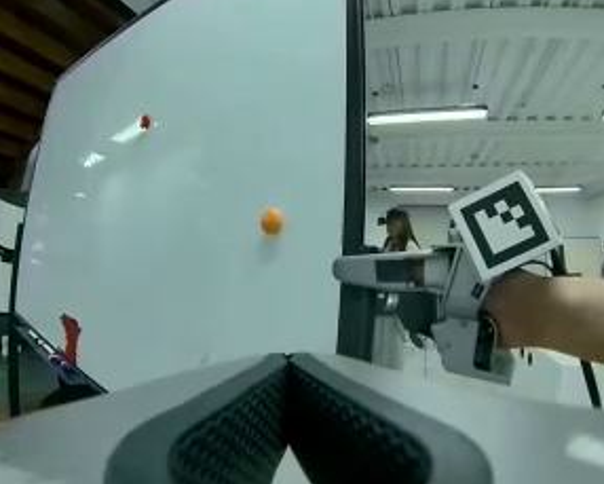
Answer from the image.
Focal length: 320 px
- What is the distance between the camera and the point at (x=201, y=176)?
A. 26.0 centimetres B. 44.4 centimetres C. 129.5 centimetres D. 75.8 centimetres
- B
